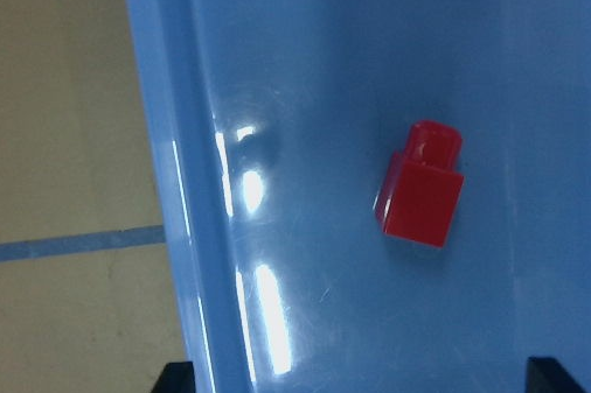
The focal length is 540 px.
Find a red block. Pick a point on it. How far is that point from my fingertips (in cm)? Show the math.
Where the fingertips would meet: pixel (356, 372), depth ≈ 16.0 cm
Red block: pixel (417, 199), depth ≈ 25.9 cm
Forward = object depth - fingertip depth = 25.9 - 16.0 = 9.9 cm
Right of the fingertips ≈ 3.7 cm
Down from the fingertips ≈ -4.7 cm
Total distance = √(forward² + right² + down²) = √(9.9² + 3.7² + (-4.7)²) = 11.6 cm
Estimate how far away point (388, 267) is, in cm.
29.8
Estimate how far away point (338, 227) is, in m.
0.292
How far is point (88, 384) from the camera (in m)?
0.303
